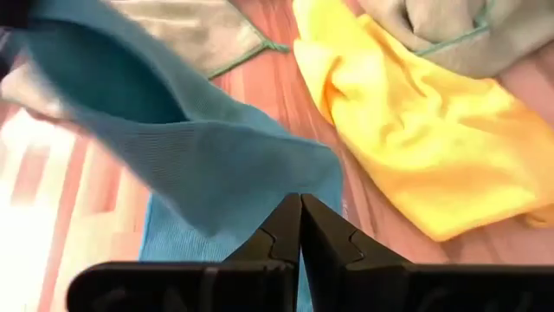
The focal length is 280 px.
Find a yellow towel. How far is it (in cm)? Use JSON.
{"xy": [448, 142], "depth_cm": 21.4}
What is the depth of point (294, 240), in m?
0.07
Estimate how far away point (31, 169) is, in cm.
29.2
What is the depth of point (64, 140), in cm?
30.5
